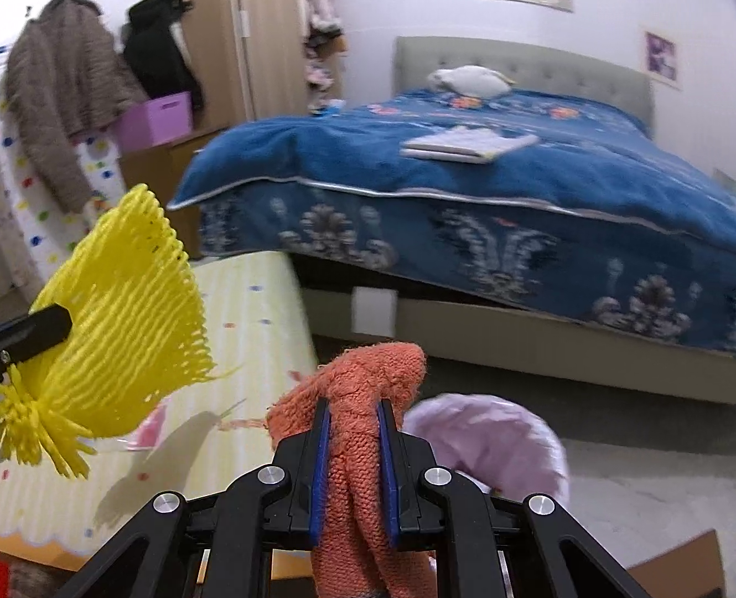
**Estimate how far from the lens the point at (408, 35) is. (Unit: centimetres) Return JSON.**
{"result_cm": 190.1}

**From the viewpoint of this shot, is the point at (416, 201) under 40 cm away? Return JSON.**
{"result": false}

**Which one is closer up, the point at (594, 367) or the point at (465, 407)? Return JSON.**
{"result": "point at (465, 407)"}

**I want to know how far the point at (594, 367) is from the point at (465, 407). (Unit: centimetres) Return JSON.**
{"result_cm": 37.1}

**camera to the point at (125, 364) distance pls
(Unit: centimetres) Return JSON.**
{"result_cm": 14.4}

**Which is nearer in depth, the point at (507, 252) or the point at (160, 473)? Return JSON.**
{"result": "point at (160, 473)"}

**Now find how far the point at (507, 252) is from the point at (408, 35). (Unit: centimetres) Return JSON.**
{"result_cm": 229.3}

